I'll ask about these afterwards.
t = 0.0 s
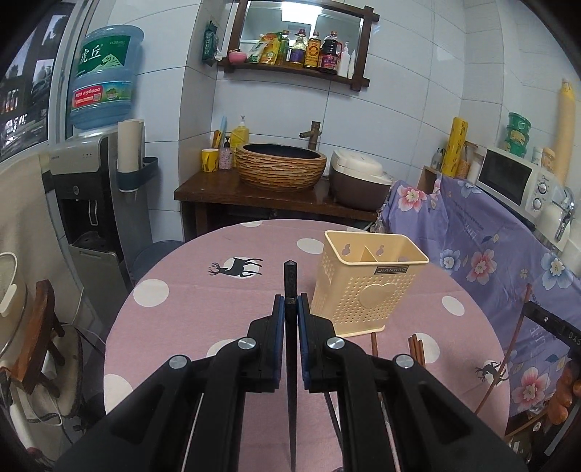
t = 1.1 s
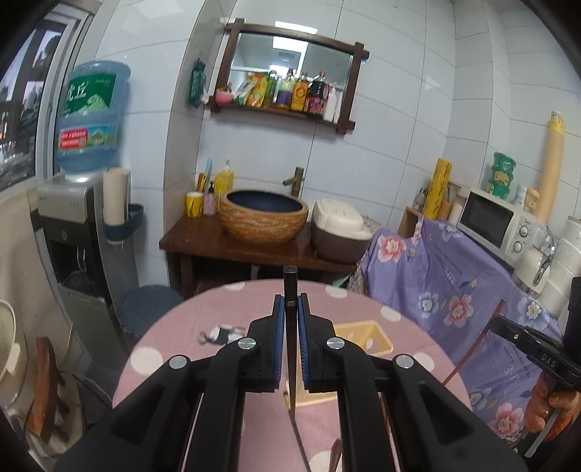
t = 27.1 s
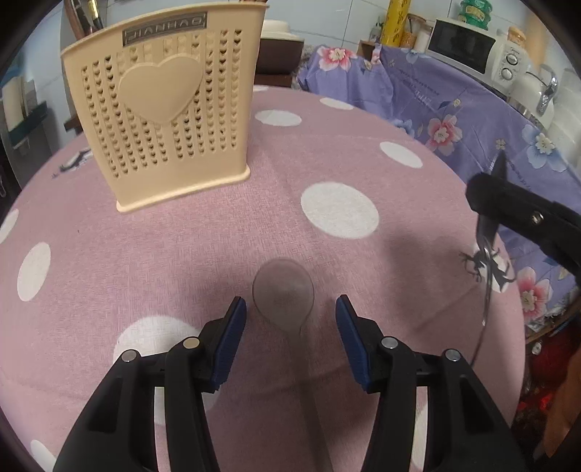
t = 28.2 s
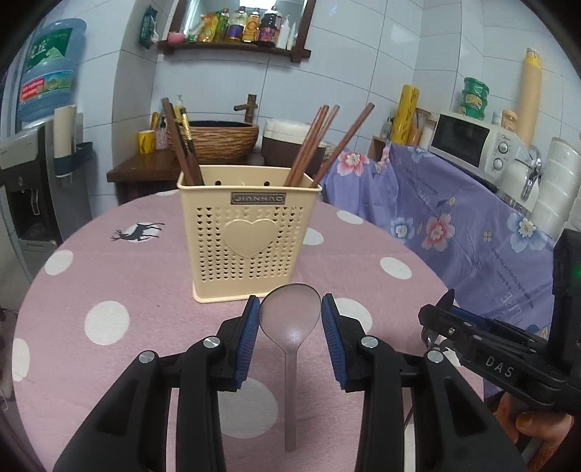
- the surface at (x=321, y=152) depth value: 29.0 inches
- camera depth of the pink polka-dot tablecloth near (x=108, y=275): 9.8 inches
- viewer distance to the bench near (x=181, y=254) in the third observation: 5.6 inches
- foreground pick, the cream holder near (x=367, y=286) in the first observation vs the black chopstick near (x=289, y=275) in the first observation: the black chopstick
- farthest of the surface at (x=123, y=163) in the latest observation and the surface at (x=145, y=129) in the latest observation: the surface at (x=145, y=129) in the latest observation
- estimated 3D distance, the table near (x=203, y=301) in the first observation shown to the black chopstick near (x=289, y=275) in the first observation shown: 11.3 inches
